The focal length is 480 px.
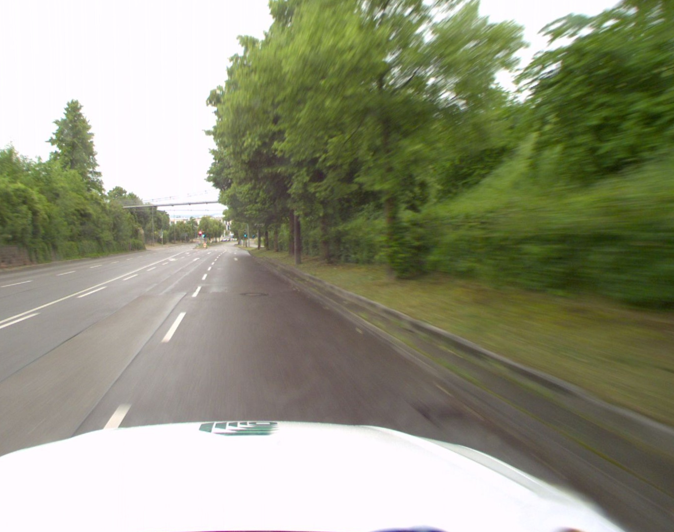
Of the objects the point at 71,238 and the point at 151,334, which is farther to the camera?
the point at 71,238

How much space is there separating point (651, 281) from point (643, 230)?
0.54m

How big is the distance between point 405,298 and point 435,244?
2.46 meters

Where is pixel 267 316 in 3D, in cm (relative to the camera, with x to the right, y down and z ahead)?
(-147, 101, 965)

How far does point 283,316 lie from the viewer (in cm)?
956

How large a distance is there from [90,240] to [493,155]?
111 feet

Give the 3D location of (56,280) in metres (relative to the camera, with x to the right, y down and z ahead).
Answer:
(-11.27, 0.62, 17.40)

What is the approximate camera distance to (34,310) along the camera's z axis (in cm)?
969

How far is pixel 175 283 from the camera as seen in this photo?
1655 centimetres

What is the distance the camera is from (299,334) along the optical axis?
782cm

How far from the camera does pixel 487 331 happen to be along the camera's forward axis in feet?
21.0

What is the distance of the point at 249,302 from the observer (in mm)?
11548

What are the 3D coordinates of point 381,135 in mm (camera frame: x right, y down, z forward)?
(908, -2999, 11442)

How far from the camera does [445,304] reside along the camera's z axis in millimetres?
8229

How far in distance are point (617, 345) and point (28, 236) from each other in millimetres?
29221

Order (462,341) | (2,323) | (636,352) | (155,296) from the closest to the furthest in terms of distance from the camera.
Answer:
1. (636,352)
2. (462,341)
3. (2,323)
4. (155,296)

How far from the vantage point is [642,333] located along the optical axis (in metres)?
5.50

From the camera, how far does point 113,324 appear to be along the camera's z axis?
822cm

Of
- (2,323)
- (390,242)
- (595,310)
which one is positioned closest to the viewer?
(595,310)

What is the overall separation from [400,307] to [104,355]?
491 cm

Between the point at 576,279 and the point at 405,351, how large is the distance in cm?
264

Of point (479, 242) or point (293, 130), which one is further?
point (293, 130)

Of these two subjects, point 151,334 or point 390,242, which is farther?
point 390,242
